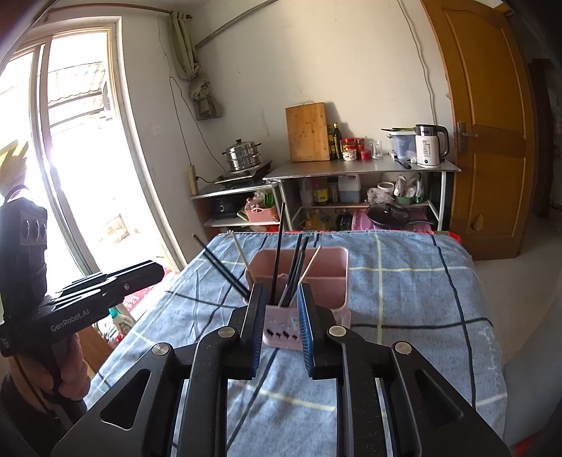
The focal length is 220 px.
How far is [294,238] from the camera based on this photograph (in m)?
0.637

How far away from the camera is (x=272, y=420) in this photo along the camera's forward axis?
0.220 metres

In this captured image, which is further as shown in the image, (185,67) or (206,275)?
(185,67)

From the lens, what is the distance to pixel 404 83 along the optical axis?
3.419 ft

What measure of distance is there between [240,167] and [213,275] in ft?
3.621

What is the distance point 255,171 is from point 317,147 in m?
0.499

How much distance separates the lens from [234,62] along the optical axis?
1.349 m

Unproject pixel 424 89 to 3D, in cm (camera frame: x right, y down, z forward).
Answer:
(102.9, -104.0, 99.8)

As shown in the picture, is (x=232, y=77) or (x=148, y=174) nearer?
(x=148, y=174)

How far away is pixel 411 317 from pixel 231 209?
1.525 meters

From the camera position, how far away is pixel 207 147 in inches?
66.51

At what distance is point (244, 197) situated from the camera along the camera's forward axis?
1.603 metres

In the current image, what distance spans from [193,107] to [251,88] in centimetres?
51.4

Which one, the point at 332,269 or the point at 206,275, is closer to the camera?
the point at 332,269

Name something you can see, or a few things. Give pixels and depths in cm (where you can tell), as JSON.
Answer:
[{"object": "pink utensil holder", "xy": [337, 292], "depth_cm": 29.1}, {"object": "window", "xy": [77, 158]}, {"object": "blue checked tablecloth", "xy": [404, 281], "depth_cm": 38.8}]

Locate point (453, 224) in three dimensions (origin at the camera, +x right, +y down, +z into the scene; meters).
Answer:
(1.167, -0.081, 1.102)

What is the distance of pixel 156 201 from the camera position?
4.418 ft

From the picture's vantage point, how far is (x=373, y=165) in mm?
1180
